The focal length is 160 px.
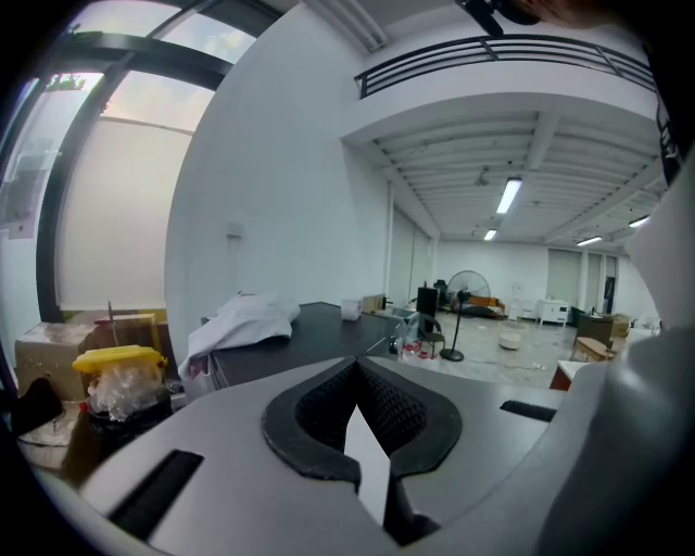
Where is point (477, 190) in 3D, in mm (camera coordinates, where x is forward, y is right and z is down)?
(2394, 2295, -1570)

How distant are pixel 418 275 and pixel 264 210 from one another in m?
4.313

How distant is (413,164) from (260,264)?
7.976 feet

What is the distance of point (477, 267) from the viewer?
455.3cm

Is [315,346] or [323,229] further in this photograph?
[323,229]

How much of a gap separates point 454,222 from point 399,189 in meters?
2.685

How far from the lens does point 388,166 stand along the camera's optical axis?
1.988 meters

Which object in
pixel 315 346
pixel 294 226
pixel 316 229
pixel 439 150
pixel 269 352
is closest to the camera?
pixel 269 352

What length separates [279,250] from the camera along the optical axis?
3.603 ft

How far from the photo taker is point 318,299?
1438mm

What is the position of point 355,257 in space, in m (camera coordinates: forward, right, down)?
(1.823, 0.039, -0.201)

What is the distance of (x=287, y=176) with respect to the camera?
1.057m

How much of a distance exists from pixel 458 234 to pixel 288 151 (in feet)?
17.456

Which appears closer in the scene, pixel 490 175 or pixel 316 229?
pixel 316 229

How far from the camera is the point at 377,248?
2190mm

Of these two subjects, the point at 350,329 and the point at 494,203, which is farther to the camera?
the point at 494,203

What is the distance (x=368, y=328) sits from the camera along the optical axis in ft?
1.823

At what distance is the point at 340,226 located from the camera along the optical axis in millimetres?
1567

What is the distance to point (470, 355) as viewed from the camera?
229.4 centimetres

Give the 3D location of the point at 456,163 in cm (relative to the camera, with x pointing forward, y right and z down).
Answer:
(184.9, 149.3, -161.2)

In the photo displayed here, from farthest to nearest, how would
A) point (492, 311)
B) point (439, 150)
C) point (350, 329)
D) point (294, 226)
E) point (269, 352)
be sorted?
point (492, 311), point (439, 150), point (294, 226), point (350, 329), point (269, 352)

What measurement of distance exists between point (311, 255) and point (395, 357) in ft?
3.390

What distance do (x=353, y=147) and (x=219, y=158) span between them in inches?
54.67
